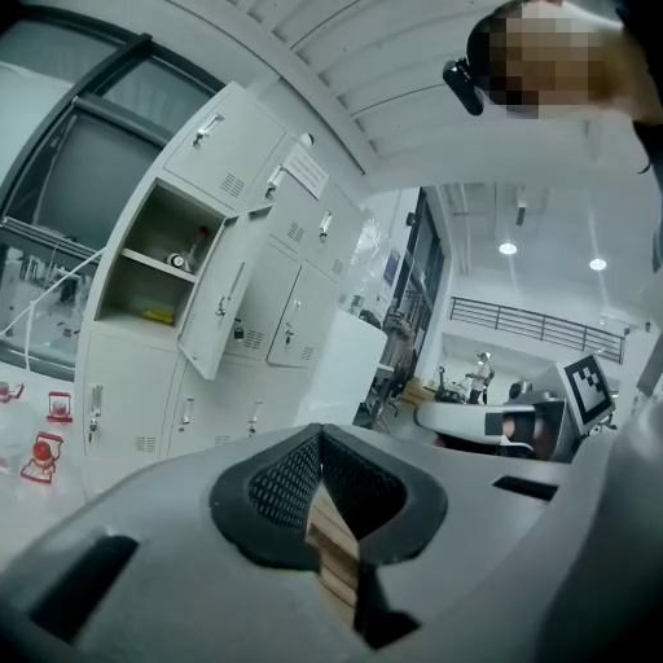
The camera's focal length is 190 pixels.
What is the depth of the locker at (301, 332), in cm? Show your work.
Real size ~ 44.2 cm
Edges: (289, 366), (322, 275)
Apparent size = sqrt((322 - 289)**2 + (366 - 275)**2) = 97 px
Distance = focal length * real size / apparent size = 190 * 44.2 / 97 = 86.6 cm
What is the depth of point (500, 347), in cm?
466.4
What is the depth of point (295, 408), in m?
0.95
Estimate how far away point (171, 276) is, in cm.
74.1
